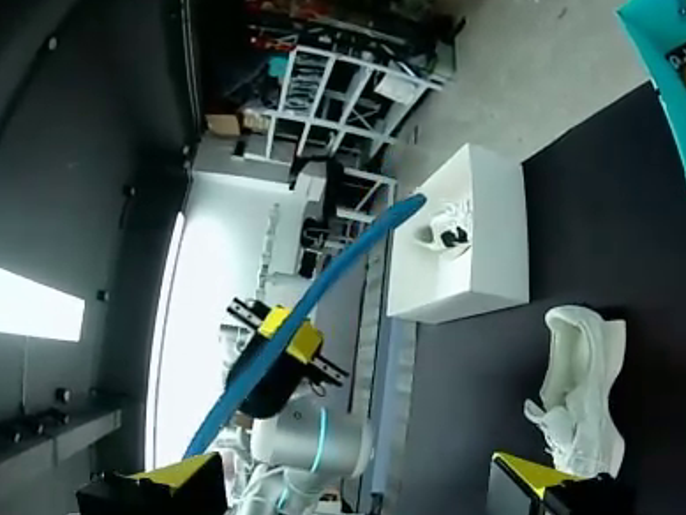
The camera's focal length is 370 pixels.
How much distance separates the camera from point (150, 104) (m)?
Measured from the camera, point (150, 104) is 3.764 m away.

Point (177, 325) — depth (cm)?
Along the camera's viewing axis, point (177, 325) is 457.2 cm out.

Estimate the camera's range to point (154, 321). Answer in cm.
In this image, the depth of point (154, 321) is roughly 438.1 cm.

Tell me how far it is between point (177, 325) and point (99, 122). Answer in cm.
The direct distance between point (177, 325) and point (99, 122) works out to 280.4 cm.

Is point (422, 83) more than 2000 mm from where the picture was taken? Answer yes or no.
Yes

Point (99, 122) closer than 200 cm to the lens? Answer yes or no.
No

